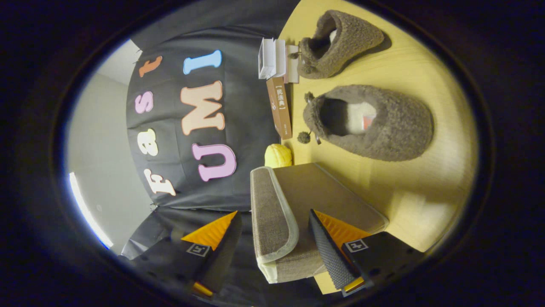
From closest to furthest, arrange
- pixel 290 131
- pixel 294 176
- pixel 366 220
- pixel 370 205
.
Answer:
pixel 366 220 < pixel 370 205 < pixel 294 176 < pixel 290 131

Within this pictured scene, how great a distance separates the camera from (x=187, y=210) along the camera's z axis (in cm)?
103.2

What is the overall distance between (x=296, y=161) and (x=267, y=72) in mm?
420

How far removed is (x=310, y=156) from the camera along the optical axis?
0.38 metres

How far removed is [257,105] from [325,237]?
89.9 centimetres

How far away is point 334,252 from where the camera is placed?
0.216 ft

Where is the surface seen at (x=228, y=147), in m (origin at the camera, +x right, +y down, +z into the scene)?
(-0.337, -0.094, 0.944)

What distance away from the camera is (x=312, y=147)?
369 millimetres

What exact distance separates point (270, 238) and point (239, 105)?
2.919ft

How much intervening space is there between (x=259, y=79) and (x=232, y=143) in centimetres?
52.5

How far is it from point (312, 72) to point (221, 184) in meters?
1.09

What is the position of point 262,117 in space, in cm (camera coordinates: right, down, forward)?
(-8.8, -31.3, 88.0)

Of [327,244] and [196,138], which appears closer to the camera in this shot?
[327,244]

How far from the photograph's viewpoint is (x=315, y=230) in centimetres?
11.5

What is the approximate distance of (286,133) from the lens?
21.09 inches

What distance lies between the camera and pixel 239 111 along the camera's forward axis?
84.3 cm

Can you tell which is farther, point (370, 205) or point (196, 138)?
point (196, 138)

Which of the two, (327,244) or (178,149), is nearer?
(327,244)

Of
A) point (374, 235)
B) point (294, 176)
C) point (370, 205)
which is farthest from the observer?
point (294, 176)

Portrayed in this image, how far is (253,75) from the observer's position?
2.418ft

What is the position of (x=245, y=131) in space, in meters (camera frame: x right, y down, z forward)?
(-0.205, -0.209, 0.913)

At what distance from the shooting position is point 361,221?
0.445ft

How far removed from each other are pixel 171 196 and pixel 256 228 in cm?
141.4
